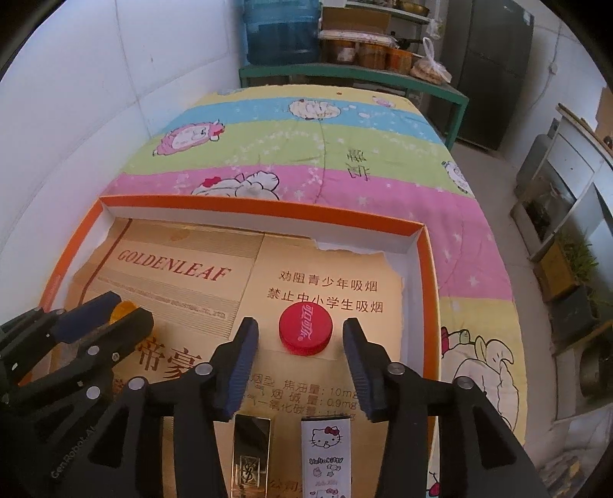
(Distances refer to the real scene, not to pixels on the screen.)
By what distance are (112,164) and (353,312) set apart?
39.3 cm

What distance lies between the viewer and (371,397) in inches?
2.70

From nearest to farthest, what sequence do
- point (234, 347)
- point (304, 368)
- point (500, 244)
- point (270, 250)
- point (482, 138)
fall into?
point (234, 347), point (304, 368), point (270, 250), point (500, 244), point (482, 138)

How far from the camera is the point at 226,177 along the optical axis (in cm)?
22.4

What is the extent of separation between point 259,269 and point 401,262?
0.098 m

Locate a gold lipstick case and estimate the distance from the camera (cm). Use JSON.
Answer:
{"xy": [251, 456], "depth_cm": 8.2}

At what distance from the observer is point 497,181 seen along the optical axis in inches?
44.56

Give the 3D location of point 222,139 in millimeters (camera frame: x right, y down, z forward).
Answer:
(-109, -167, 279)

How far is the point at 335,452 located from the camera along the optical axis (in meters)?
0.088

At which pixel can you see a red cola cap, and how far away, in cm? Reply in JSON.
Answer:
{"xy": [306, 330], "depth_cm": 12.3}

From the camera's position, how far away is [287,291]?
0.489 feet

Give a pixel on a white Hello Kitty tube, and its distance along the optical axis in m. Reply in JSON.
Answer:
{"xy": [326, 456], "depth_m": 0.086}

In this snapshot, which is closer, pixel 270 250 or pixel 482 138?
pixel 270 250

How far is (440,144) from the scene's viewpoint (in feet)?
0.932

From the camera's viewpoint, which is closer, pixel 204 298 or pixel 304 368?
pixel 304 368

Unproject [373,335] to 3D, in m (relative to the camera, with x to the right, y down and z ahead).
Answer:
(0.042, 0.044, 0.131)

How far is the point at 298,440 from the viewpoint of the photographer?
99mm

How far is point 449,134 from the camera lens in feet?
2.241

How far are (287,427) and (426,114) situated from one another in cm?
232.1
